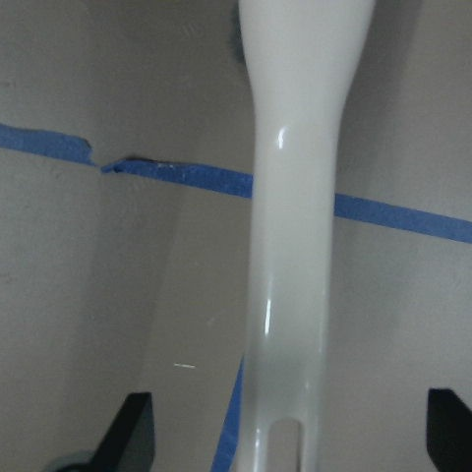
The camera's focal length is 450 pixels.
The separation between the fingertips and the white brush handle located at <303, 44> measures 119 millimetres.
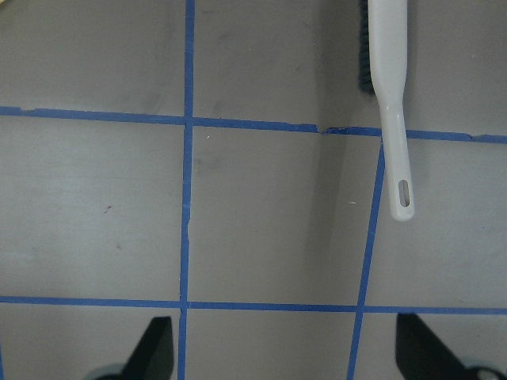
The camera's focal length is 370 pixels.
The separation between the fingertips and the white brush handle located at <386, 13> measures 338 millimetres.
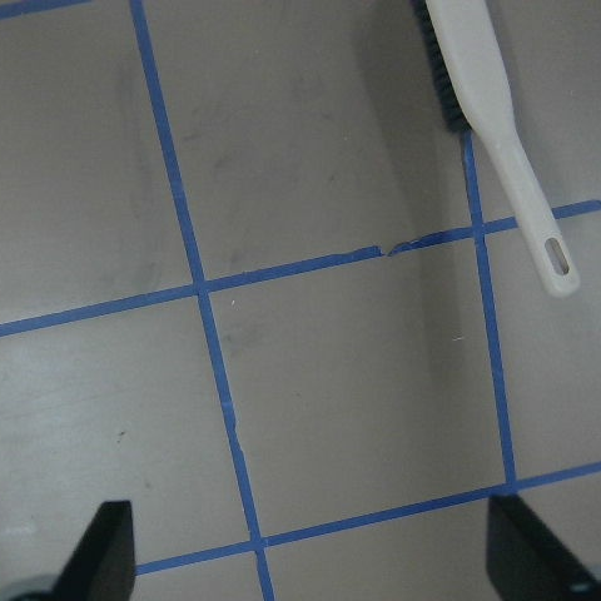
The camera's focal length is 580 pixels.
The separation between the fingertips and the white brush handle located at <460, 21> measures 374 millimetres.
